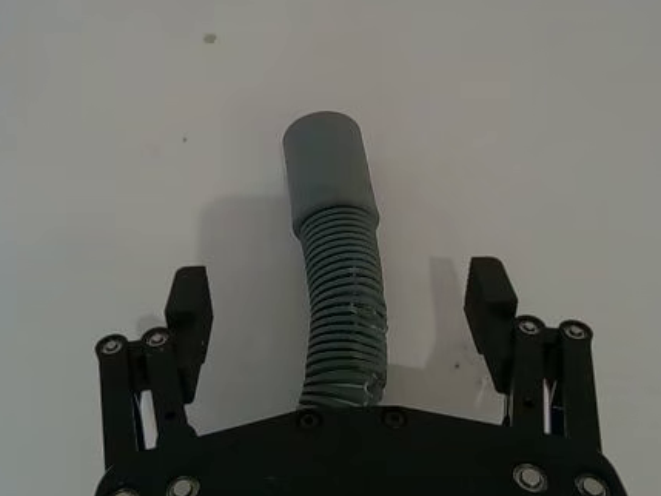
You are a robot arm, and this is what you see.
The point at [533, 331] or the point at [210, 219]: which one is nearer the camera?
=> The point at [533, 331].
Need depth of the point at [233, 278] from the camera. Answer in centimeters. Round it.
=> 19 centimeters.
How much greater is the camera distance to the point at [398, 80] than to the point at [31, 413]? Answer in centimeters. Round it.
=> 6 centimeters.
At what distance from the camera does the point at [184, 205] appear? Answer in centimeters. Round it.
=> 21 centimeters.
